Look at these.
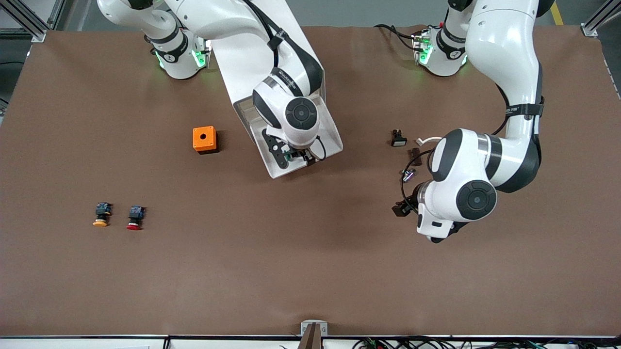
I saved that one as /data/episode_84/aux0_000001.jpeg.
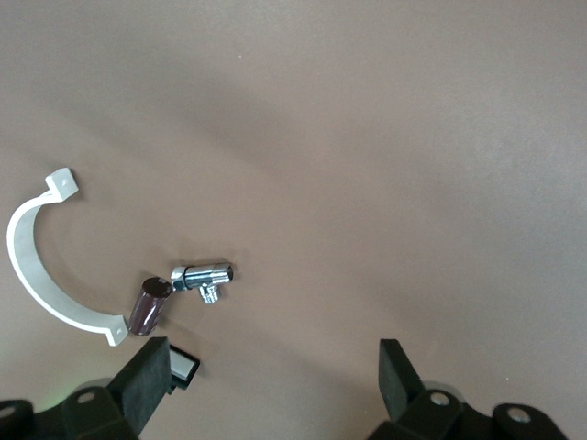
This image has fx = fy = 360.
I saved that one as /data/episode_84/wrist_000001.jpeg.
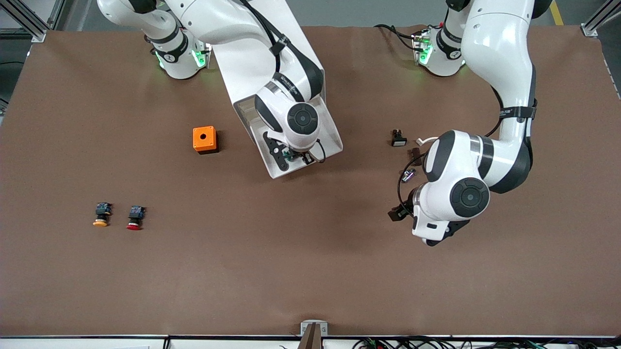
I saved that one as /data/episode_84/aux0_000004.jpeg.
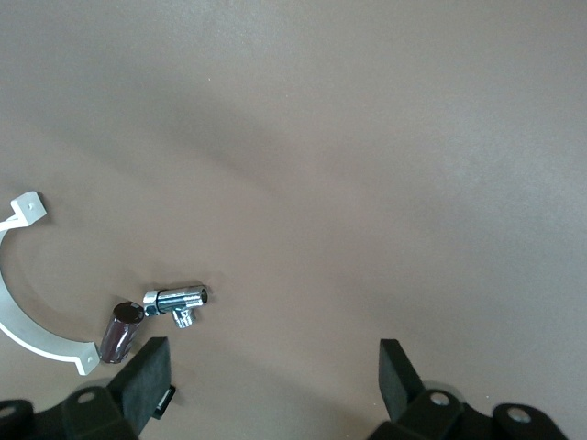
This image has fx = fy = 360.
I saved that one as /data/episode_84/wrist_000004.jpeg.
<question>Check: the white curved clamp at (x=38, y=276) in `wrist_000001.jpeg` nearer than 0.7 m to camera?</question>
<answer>Yes.</answer>
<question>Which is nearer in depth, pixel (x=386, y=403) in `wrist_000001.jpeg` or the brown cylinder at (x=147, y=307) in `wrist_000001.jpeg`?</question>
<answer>Pixel (x=386, y=403) in `wrist_000001.jpeg`.</answer>
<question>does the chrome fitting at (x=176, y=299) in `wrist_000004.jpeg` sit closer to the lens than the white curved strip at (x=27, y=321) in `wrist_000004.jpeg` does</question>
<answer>Yes.</answer>
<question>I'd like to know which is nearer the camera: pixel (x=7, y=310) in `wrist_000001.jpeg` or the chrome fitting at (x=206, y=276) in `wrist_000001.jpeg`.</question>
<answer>The chrome fitting at (x=206, y=276) in `wrist_000001.jpeg`.</answer>
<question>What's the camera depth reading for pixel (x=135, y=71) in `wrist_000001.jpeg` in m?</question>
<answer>About 0.296 m.</answer>
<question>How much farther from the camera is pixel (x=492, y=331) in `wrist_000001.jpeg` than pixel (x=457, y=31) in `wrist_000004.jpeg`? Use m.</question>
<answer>0.091 m.</answer>
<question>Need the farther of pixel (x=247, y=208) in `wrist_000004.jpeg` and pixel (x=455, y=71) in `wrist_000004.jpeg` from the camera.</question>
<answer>Pixel (x=247, y=208) in `wrist_000004.jpeg`.</answer>
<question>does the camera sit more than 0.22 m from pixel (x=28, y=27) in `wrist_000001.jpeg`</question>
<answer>Yes.</answer>
